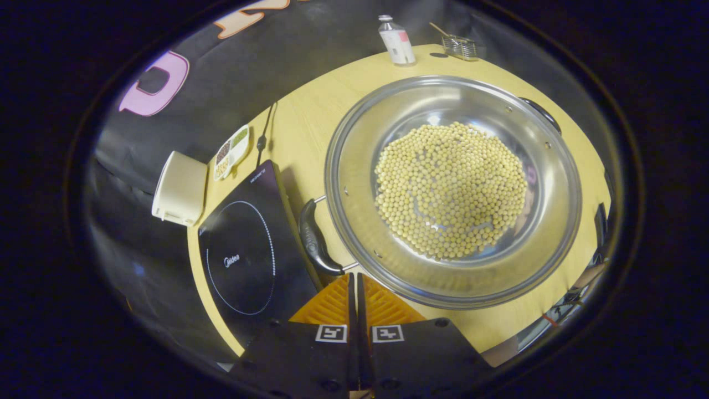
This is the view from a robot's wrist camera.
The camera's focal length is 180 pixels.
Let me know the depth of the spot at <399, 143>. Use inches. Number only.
9.3

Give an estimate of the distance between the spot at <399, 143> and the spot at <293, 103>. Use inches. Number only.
13.9

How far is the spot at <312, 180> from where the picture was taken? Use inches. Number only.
10.9

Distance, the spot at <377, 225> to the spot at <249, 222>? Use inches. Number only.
7.3

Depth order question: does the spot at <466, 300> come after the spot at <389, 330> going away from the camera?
Yes

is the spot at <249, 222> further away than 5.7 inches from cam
Yes

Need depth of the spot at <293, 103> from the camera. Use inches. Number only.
15.6

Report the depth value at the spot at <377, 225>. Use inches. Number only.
7.9

